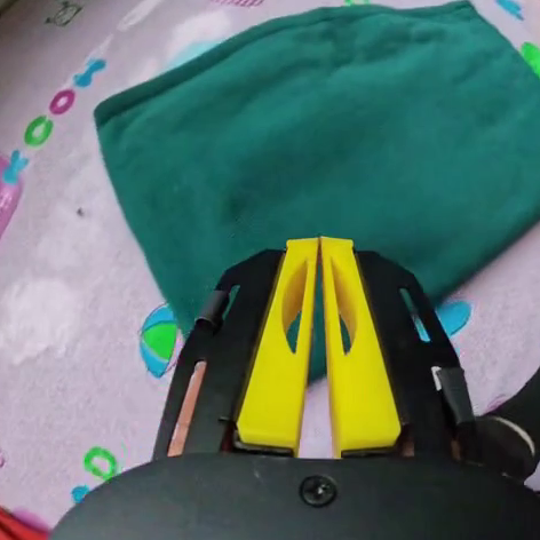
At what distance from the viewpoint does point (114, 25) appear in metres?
0.382

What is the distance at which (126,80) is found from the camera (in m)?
0.369

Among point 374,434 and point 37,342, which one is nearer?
point 374,434

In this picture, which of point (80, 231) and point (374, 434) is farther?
point (80, 231)

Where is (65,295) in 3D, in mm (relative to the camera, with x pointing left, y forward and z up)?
(237, 336, -32)

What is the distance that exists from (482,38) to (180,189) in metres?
0.508

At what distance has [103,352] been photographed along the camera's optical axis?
33.0 centimetres

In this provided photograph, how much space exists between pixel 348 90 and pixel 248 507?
1.241 feet

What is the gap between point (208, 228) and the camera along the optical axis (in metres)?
0.302

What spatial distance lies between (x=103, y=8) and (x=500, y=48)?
0.651m

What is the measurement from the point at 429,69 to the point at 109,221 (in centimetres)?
44.3

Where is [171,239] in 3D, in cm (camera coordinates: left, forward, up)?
(9.5, 30.3, 2.8)

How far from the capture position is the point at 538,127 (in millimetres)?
324

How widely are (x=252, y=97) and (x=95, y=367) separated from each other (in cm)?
34.4

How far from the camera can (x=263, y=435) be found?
0.066m

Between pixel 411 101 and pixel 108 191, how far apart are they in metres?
0.376

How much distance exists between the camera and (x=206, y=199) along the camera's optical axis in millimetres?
303

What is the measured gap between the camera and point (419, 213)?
0.311 metres

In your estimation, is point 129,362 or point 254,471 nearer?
point 254,471

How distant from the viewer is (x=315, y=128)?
0.313 m

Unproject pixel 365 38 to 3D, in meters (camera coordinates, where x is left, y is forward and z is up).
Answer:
(-0.117, 0.339, 0.301)
